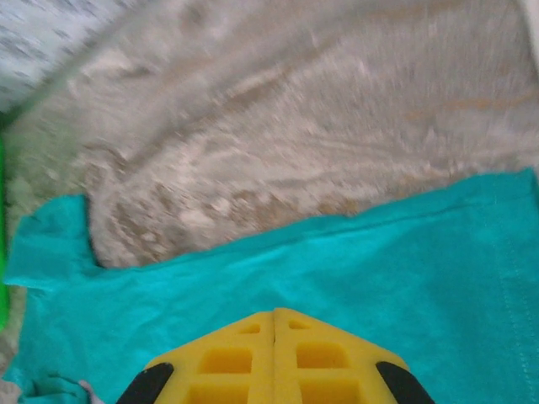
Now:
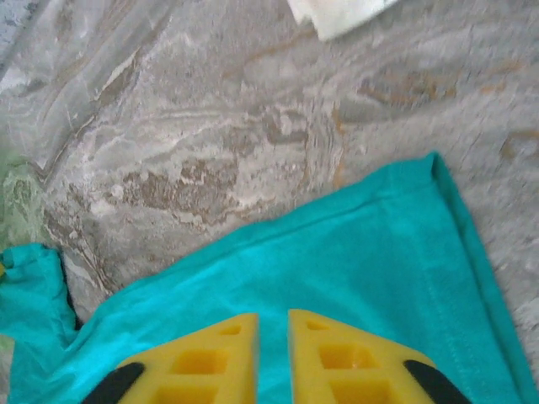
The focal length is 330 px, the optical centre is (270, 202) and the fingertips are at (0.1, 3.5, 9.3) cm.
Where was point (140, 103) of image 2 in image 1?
[277, 121]
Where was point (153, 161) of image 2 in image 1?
[281, 185]
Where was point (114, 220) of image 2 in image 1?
[209, 234]
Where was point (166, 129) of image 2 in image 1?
[308, 155]
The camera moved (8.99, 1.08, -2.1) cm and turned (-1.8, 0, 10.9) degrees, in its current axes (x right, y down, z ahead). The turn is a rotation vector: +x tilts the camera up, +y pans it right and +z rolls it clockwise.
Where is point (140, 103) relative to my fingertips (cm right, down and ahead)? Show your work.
In image 1: (277, 121)
Lens distortion: small
Corrected for the turn = (277, 121) rotated by (1.8, 0, -10.9) degrees = (260, 110)
Shift in x = 260 - 140 = 120 px
Pixels from centre = 260 - 270 = -10 px
Depth = (focal length * move right - pixels from centre * move ahead) / shift = (330 * 8.99 - (-10) * (-2.1)) / 120 = (2966.7 - 21) / 120 = 2945.7 / 120 = 24.5 cm
Right of the camera = (x - centre x) * depth / focal length = (140 - 270) * 24.5 / 330 = -9.7 cm
Down from the camera = (y - centre y) * depth / focal length = (103 - 202) * 24.5 / 330 = -7.3 cm
From the fingertips = (right, down, depth) - fingertips = (-9.7, -7.3, 24.5) - (0.1, 3.5, 9.3) = (-9.8, -10.8, 15.2) cm
Is that point where the fingertips would close? no
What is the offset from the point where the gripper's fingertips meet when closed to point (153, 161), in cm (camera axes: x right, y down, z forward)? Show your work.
In image 1: (281, 185)
Lens distortion: small
Corrected for the turn = (281, 185) rotated by (1.8, 0, -10.9) degrees = (277, 173)
Shift in x = 277 - 153 = 124 px
Pixels from centre = 277 - 270 = 7 px
Depth = (focal length * move right - pixels from centre * move ahead) / shift = (330 * 8.99 - 7 * (-2.1)) / 124 = (2966.7 - (-14.7)) / 124 = 2981.4 / 124 = 24.0 cm
Right of the camera = (x - centre x) * depth / focal length = (153 - 270) * 24.0 / 330 = -8.5 cm
Down from the camera = (y - centre y) * depth / focal length = (161 - 202) * 24.0 / 330 = -3.0 cm
From the fingertips = (right, down, depth) - fingertips = (-8.5, -3.0, 24.0) - (0.1, 3.5, 9.3) = (-8.6, -6.5, 14.7) cm
Is that point where the fingertips would close? no
